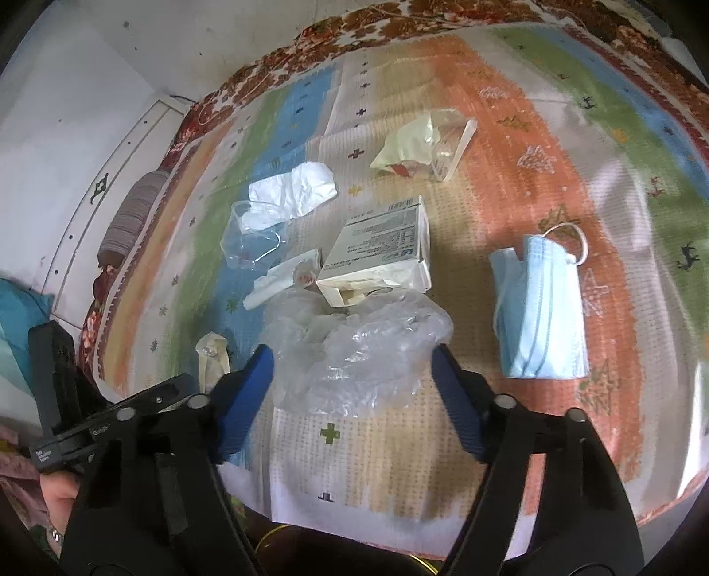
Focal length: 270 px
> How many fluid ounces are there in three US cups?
There are 24 US fluid ounces in three US cups.
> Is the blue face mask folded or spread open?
Folded
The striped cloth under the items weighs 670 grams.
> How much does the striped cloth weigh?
The striped cloth weighs 670 grams.
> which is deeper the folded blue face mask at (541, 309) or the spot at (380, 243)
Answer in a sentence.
Between the folded blue face mask at (541, 309) and the spot at (380, 243), the one lying at greater depth is the spot at (380, 243).
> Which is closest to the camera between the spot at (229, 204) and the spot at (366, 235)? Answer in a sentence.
For the spot at (229, 204) versus the spot at (366, 235), closer to the camera is the spot at (366, 235).
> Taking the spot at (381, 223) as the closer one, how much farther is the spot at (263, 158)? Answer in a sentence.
The additional distance from the camera to the spot at (263, 158), beyond the spot at (381, 223), is 210 millimetres.
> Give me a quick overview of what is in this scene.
A striped, multicoloured cloth is spread out with several light items scattered on it, including a clear plastic bag, a printed box, a blue face mask, white tissue and some clear plastic pieces. The dark fingers of a gripper reach in from the bottom of the view. A white panelled surface and some patterned fabric can be seen in the background.
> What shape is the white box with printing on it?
The white printed box is rectangular.
